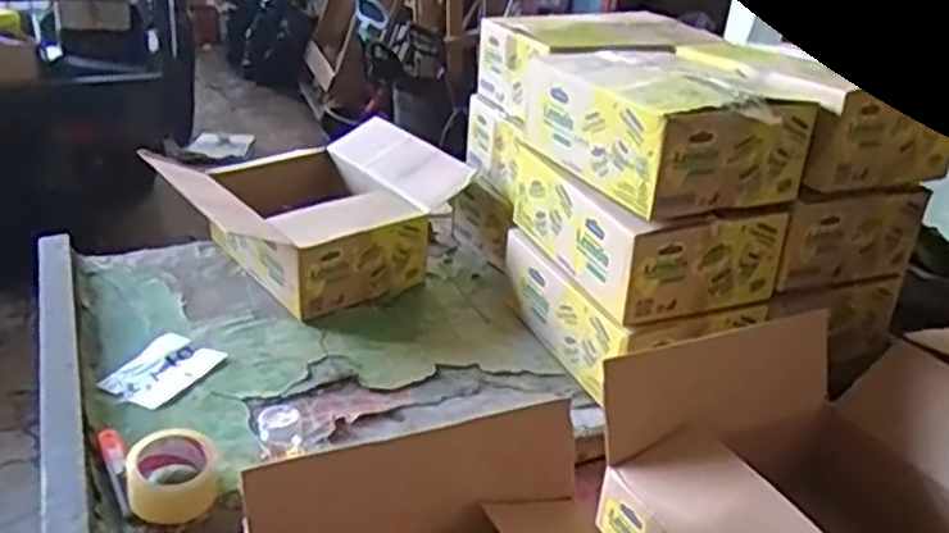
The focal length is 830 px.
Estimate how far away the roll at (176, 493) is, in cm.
95.5
